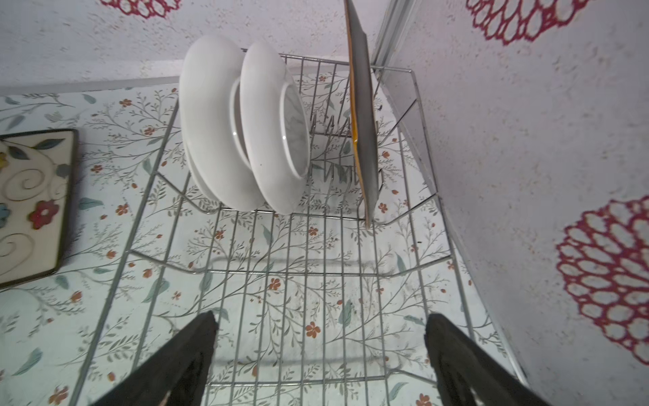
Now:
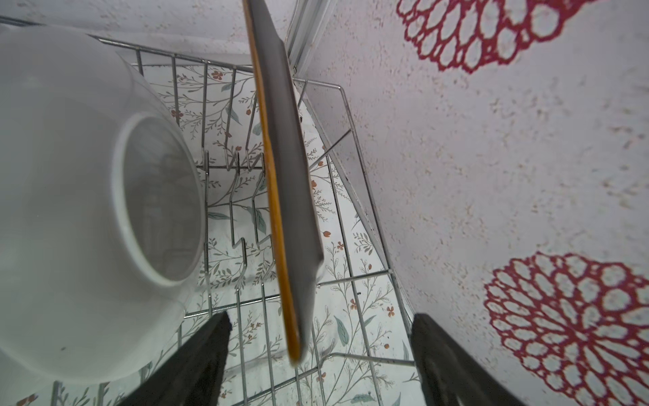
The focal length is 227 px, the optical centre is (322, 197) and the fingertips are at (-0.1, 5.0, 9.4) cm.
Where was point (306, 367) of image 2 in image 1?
[368, 279]
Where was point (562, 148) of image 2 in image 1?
[627, 88]
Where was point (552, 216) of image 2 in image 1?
[623, 159]
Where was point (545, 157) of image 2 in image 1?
[611, 101]
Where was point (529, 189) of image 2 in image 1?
[597, 136]
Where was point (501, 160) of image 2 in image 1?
[566, 113]
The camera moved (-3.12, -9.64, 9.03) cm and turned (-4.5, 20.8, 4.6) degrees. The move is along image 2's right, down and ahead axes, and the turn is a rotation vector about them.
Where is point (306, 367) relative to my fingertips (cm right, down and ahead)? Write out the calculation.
In image 1: (368, 279)
Lens distortion: small
Without the rotation = (368, 279) rotated by (4.5, -20.8, -4.6) degrees = (290, 258)
Disparity in y = 258 - 367 = -109 px
Pixels from centre = 258 - 197 = 61 px
Depth = (focal length · move down - pixels from centre · move ahead) / disparity = (227 · (-9.64) - 61 · 9.03) / (-109) = (-2188.28 - 550.83) / (-109) = -2739.11 / (-109) = 25.1 cm
Right of the camera ≈ -1.8 cm
Down from the camera ≈ 17.6 cm
From the fingertips = (right, down, depth) - fingertips = (-1.8, 17.6, 25.1) - (-0.1, 5.0, 9.4) = (-1.7, 12.6, 15.7) cm
Between the fingers? no
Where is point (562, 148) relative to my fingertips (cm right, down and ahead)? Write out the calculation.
In image 1: (627, 88)
Lens distortion: small
Without the rotation = (627, 88) rotated by (4.5, -20.8, -4.6) degrees = (466, 86)
Disparity in x = 466 - 562 = -96 px
Pixels from centre = 466 - 322 = 144 px
Depth = (focal length · move right - pixels from centre · move ahead) / disparity = (227 · (-3.12) - 144 · 9.03) / (-96) = (-708.24 - 1300.32) / (-96) = -2008.56 / (-96) = 20.9 cm
Right of the camera ≈ 22.2 cm
Down from the camera ≈ -4.3 cm
From the fingertips = (right, down, depth) - fingertips = (22.2, -4.3, 20.9) - (-0.1, 5.0, 9.4) = (22.3, -9.3, 11.5) cm
Between the fingers? no
